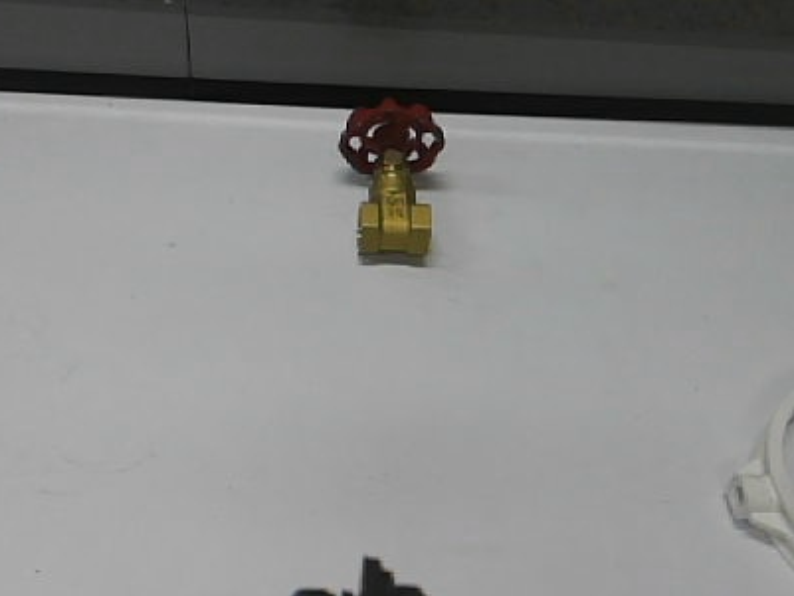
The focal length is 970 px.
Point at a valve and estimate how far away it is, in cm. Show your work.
Pixel: (389, 141)
Endpoints: (392, 99), (392, 252)
Size in pixels = 252 - 99 = 153 px
Real size ≈ 7.3 cm
Depth = focal length * real size / size in pixels = 970 * 7.3 / 153 = 46.3 cm
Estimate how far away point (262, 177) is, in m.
0.507
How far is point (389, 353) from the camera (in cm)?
43.8
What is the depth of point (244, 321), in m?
0.443
